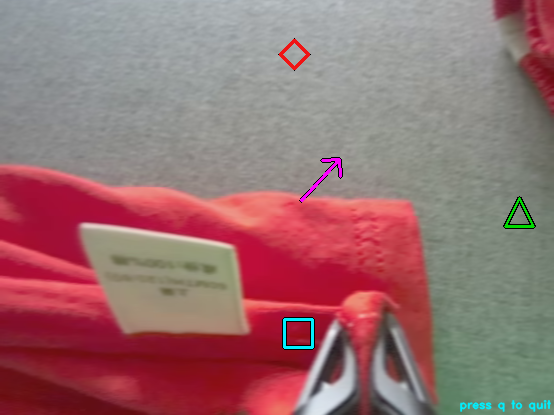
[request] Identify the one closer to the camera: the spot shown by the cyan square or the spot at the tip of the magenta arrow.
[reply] Pretty sure it's the spot shown by the cyan square.
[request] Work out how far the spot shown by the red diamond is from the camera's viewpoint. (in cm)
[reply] Looks like 17.3 centimeters.
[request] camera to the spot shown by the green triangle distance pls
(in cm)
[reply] Approximately 11.8 centimeters.
